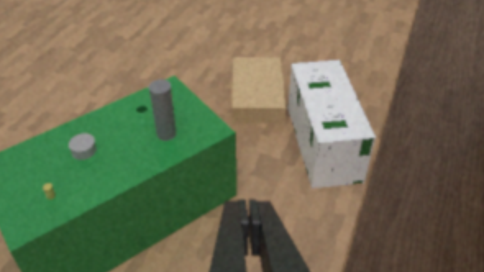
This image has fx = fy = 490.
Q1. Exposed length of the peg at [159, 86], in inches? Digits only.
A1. 2

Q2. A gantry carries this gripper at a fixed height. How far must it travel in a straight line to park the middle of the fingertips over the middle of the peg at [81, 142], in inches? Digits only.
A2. 8

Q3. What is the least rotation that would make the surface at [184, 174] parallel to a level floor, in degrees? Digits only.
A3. 90

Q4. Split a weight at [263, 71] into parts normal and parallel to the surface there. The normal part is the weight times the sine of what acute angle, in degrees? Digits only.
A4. 90

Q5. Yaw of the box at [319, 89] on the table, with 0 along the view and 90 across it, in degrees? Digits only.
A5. 7

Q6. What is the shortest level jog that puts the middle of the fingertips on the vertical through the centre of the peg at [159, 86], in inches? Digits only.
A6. 7

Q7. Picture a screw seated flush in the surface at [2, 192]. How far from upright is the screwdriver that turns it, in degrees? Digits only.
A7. 0

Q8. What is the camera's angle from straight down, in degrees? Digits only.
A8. 45

